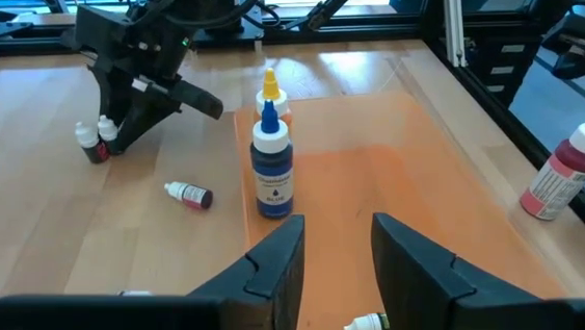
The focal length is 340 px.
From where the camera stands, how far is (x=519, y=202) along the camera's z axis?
0.33 m

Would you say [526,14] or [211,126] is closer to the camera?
[211,126]

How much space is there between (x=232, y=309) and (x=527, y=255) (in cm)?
33.4

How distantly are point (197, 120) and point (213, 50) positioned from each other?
0.636 ft

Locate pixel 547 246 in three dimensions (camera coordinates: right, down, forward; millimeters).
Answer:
(233, 74, 293)

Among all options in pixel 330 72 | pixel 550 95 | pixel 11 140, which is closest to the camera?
pixel 11 140

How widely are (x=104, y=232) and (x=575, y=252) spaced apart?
0.43m

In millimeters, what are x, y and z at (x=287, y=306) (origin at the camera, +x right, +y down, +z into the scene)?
(-1, 30, 72)

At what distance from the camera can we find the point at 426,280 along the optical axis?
6.8 cm

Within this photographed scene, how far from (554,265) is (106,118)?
18.00 inches

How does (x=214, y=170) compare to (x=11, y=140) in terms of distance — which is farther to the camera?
(x=11, y=140)

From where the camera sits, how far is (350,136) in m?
0.41

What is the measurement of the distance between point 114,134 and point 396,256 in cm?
35.9

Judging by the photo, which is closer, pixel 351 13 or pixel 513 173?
pixel 513 173

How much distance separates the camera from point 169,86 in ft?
1.11

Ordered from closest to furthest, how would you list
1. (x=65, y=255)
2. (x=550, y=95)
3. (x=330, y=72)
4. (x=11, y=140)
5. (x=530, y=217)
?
(x=65, y=255) → (x=530, y=217) → (x=11, y=140) → (x=330, y=72) → (x=550, y=95)

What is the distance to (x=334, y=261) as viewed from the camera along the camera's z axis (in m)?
0.28

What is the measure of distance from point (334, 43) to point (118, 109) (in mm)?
375

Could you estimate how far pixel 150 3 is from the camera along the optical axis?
320 millimetres

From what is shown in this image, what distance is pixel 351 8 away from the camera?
65.1 centimetres

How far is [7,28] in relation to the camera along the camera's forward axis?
0.57m

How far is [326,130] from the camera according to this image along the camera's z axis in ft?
1.37

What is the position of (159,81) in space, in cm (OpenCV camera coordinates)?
(-13.1, -8.2, 34.0)
